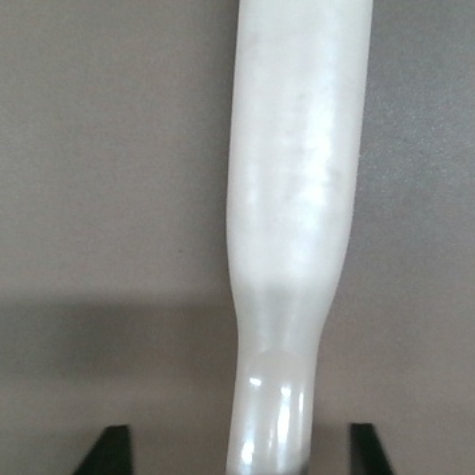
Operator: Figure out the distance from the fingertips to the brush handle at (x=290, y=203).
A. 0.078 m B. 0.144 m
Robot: A
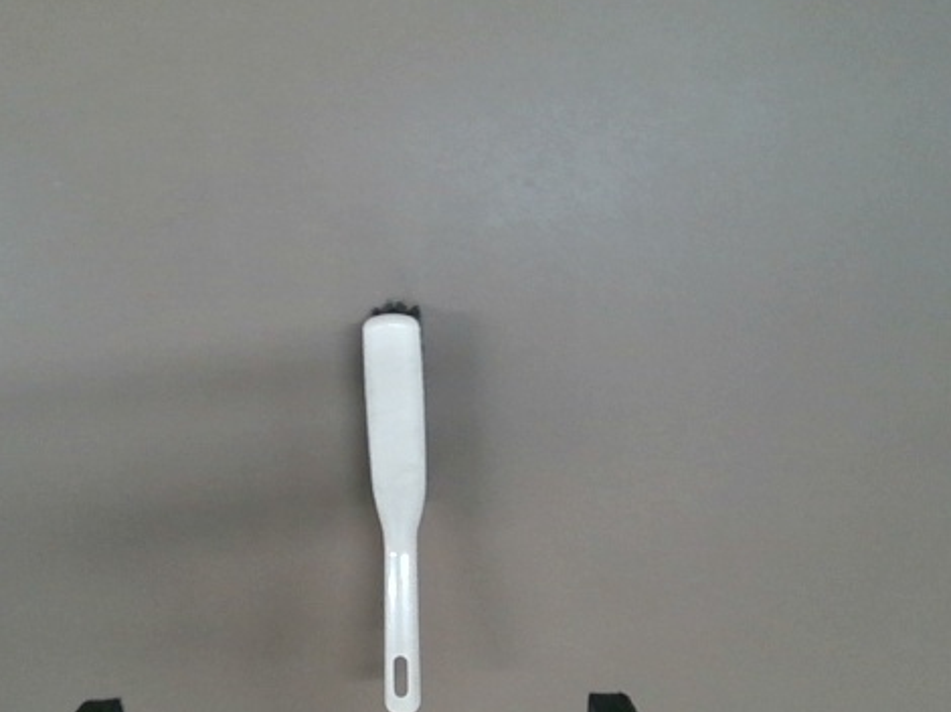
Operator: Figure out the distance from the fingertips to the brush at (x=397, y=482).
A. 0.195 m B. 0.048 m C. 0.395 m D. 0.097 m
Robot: C
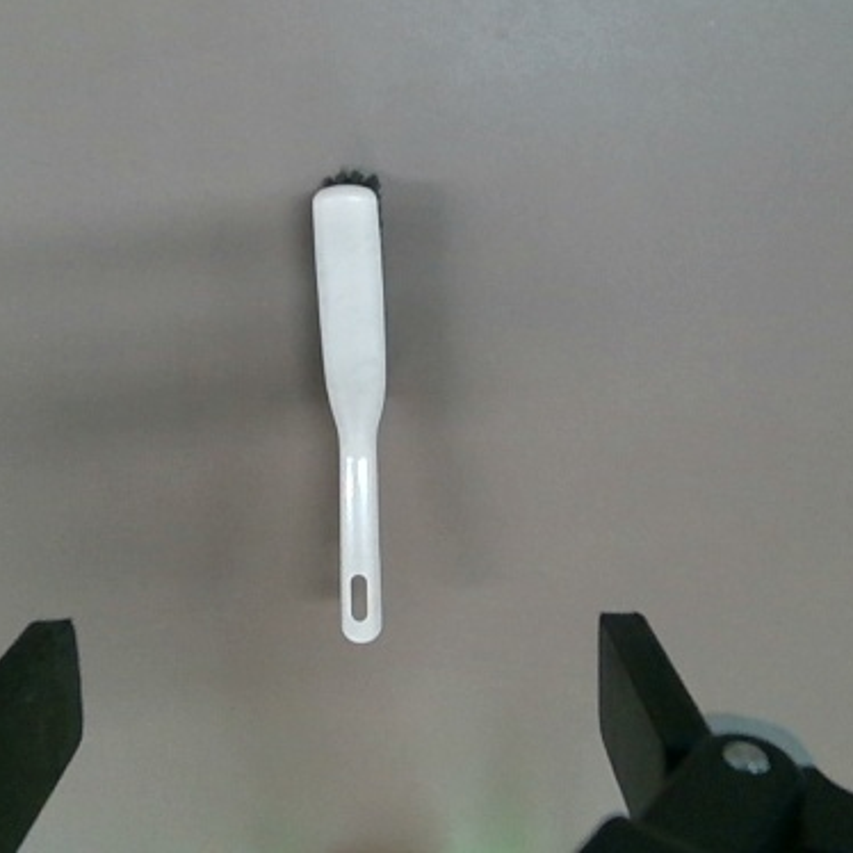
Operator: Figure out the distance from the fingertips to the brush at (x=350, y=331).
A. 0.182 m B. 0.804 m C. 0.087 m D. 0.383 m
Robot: D
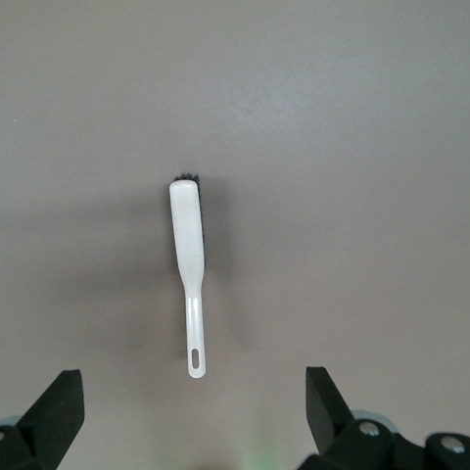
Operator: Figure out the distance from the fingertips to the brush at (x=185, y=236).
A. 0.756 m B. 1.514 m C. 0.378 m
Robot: C
